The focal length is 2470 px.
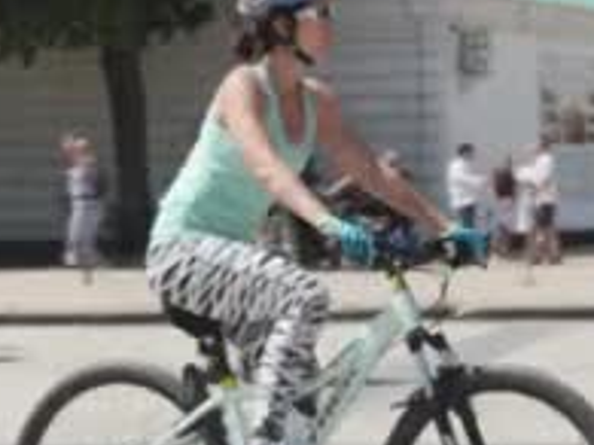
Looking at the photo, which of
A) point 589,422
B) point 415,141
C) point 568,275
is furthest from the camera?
point 415,141

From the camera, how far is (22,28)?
33285mm

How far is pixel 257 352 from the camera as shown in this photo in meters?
7.17

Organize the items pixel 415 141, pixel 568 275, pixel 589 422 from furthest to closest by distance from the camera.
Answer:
pixel 415 141
pixel 568 275
pixel 589 422

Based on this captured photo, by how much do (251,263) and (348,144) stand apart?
1.56 ft

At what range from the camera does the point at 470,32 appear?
36087mm

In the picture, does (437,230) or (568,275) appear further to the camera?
(568,275)

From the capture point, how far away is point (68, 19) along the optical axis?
32965mm

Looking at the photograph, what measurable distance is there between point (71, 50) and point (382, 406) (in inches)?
913

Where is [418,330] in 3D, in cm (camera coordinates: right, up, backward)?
(34, -30, -686)

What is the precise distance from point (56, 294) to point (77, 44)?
26.6 ft

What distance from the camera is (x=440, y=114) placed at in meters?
35.7

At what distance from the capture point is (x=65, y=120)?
38.6 m

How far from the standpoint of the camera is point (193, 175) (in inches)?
288

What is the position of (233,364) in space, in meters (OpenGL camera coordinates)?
(-0.19, -0.42, -7.36)

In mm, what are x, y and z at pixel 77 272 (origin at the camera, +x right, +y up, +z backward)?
(-2787, -638, -31698)

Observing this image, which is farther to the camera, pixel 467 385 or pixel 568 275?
pixel 568 275

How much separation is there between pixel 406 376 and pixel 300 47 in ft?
26.4

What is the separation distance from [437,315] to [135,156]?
95.2 ft

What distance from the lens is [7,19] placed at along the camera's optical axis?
3339 centimetres

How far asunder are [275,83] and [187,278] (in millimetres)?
621

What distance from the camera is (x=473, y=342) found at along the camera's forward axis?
19.5m
